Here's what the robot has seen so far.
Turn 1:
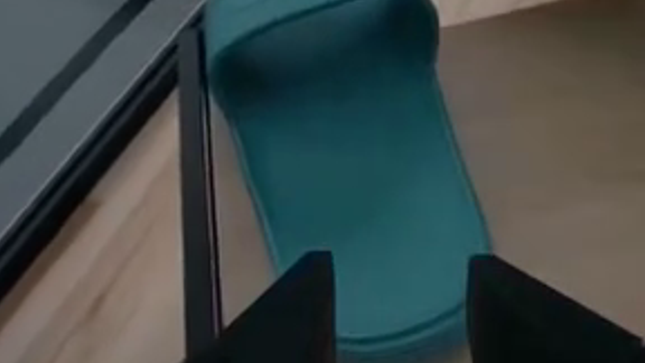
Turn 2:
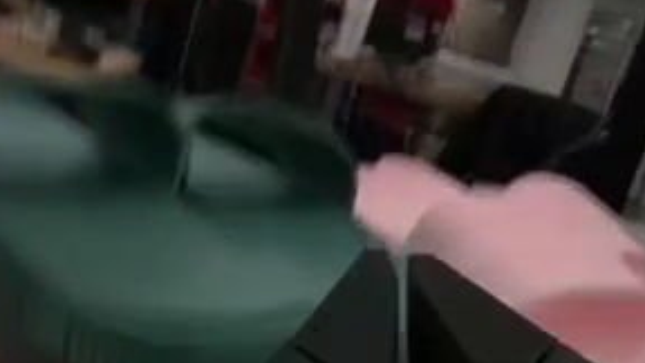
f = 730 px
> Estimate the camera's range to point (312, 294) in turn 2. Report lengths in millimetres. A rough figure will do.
238
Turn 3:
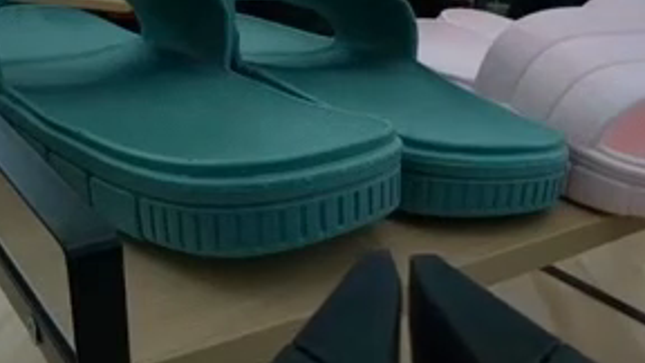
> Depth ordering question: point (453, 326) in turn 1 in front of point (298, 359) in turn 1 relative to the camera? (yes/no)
no
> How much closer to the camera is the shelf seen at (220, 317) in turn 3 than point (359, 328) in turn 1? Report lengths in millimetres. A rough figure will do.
71
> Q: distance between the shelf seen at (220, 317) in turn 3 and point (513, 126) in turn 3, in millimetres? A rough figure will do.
140
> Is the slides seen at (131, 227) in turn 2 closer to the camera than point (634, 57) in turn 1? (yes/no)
yes
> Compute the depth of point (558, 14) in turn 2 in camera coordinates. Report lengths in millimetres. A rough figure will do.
4793
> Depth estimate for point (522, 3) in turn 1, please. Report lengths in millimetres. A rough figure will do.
579
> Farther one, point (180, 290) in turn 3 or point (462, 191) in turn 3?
point (462, 191) in turn 3
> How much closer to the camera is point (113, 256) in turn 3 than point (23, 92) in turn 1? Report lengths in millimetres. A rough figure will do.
1851
